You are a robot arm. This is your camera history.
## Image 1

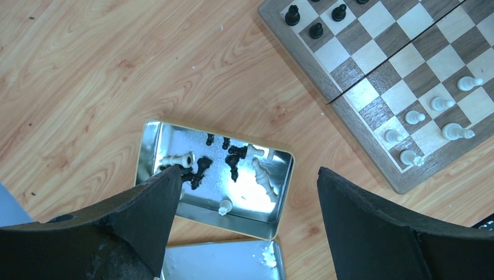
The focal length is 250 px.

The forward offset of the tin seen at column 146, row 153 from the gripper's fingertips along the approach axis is twelve centimetres.
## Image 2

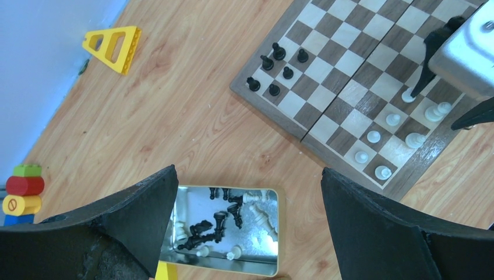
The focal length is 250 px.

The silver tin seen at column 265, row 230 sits twenty-six centimetres from the gripper's fingertips.
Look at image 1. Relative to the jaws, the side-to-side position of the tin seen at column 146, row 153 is fourteen centimetres to the left.
